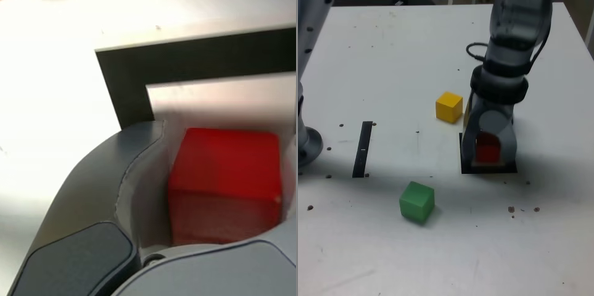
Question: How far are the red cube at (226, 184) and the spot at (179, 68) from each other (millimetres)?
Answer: Straight line: 50 mm.

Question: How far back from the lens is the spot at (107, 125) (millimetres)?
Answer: Estimated at 152 mm.

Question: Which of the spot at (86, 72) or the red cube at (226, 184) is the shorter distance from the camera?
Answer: It's the red cube at (226, 184).

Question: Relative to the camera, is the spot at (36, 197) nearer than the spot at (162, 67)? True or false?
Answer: false

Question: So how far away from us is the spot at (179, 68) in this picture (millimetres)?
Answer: Close to 124 mm.

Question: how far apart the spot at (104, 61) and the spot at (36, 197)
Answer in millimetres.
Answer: 114 mm

